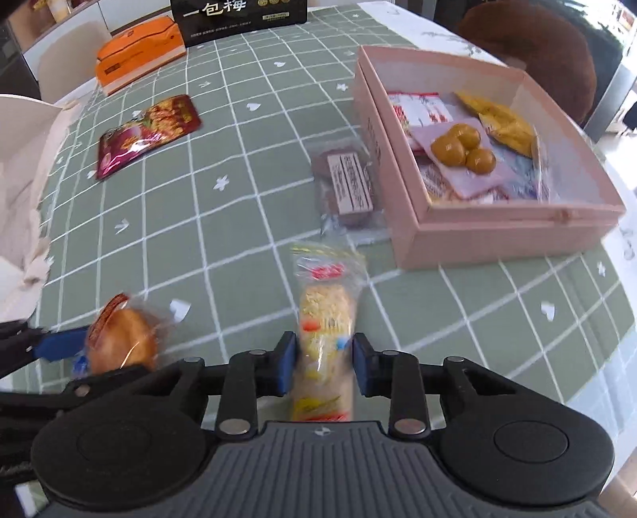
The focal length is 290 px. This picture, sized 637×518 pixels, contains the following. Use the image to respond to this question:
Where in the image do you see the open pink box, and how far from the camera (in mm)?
[517,234], 155 mm

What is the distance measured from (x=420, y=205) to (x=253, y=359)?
0.11m

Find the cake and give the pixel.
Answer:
[119, 339]

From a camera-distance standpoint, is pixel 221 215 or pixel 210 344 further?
pixel 221 215

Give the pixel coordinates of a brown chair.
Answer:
(528,43)

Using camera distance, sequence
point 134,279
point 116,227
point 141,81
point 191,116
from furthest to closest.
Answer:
1. point 141,81
2. point 191,116
3. point 116,227
4. point 134,279

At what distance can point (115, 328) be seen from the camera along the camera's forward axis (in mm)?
146

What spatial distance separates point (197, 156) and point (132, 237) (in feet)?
0.31

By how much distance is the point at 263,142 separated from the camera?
246 millimetres

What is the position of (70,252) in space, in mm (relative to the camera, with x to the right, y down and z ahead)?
(-234, -15, 204)

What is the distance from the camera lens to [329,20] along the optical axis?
399 mm

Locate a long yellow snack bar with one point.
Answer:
(324,310)

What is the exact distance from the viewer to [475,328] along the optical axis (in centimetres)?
17.2

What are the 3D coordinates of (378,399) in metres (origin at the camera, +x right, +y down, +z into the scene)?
(0.031, 0.071, 0.150)

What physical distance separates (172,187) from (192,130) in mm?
75

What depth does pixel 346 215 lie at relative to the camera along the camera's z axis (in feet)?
0.69

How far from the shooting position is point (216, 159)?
0.24m

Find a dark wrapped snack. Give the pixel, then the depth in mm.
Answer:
[349,183], 214 mm

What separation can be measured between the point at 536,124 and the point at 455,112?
3.71 inches

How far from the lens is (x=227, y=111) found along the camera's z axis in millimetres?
271

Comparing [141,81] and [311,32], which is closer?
[141,81]

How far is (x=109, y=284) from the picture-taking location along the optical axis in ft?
0.62
